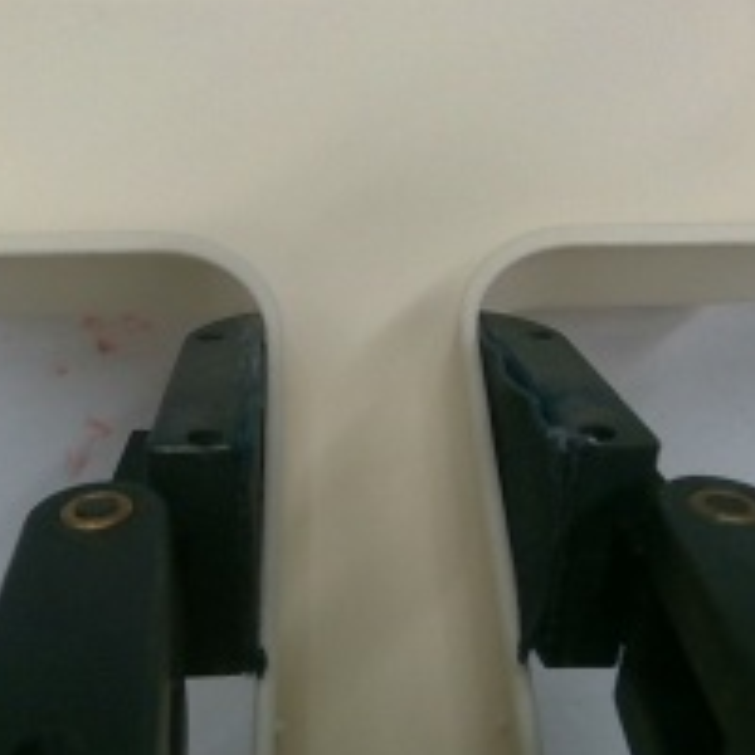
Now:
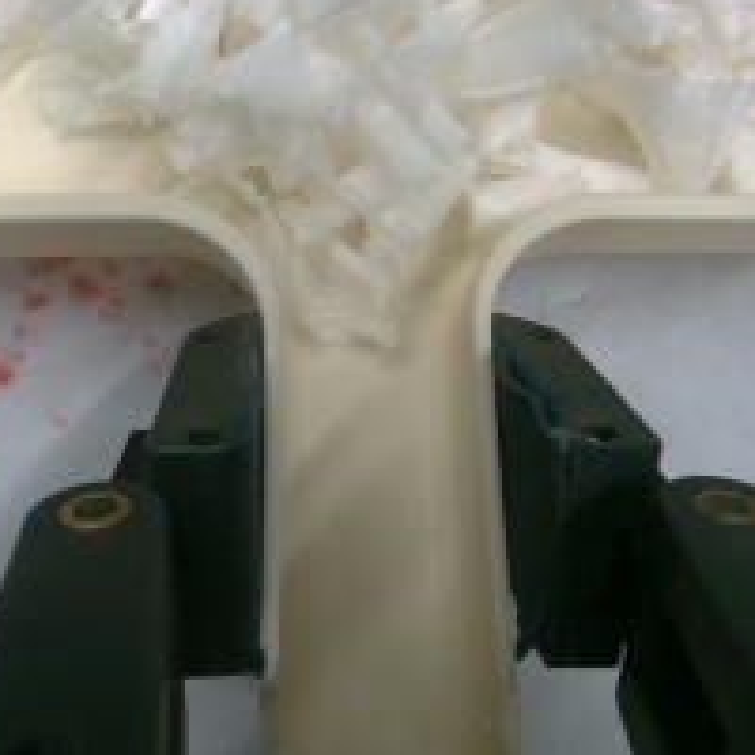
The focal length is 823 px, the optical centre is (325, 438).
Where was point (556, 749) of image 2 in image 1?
hidden
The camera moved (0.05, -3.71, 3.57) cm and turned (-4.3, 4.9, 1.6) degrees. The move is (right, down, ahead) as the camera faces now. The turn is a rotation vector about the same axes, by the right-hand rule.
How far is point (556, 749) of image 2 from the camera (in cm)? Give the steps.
In image 1: hidden, so can't triangulate
Estimated depth ≈ 10.9 cm
